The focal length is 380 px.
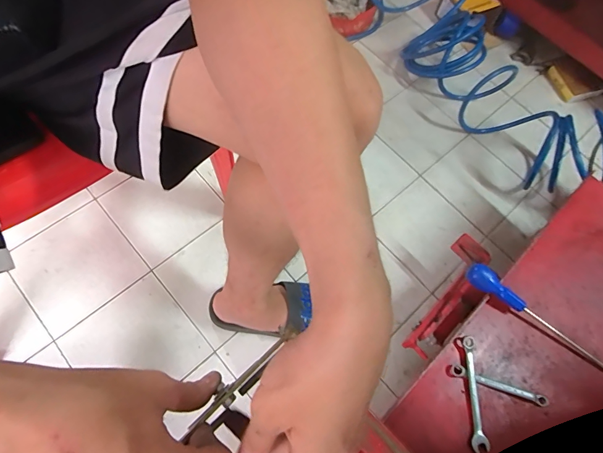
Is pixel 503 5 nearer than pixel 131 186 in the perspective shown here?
No

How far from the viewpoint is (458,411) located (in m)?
0.515

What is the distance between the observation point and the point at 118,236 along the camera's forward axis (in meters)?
0.736

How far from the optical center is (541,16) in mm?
1003

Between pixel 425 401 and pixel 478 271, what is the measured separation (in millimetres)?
202

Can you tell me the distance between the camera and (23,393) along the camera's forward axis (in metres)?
0.182

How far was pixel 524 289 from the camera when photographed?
60.0 centimetres

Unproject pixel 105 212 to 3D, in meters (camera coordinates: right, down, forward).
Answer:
(-0.398, -0.028, 0.748)

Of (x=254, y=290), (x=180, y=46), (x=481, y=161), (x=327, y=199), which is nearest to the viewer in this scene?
(x=327, y=199)

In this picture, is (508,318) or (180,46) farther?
(508,318)

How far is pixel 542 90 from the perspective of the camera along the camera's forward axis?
1043 mm

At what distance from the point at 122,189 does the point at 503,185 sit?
0.847 m

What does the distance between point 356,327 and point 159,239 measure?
647 millimetres

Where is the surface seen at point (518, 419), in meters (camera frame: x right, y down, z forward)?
(0.290, 0.258, 0.513)

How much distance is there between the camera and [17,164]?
356 millimetres

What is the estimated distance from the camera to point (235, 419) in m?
0.268

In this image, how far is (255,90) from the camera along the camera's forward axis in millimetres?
218

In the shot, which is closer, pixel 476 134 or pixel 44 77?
pixel 44 77

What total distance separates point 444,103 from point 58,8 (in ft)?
2.873

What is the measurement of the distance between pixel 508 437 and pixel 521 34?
1024 mm

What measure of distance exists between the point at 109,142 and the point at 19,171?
9.5cm

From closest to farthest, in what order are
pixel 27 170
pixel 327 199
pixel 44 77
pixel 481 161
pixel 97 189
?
pixel 327 199, pixel 44 77, pixel 27 170, pixel 97 189, pixel 481 161

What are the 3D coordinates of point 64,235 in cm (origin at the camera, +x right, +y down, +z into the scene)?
(-46.6, 1.8, 72.3)
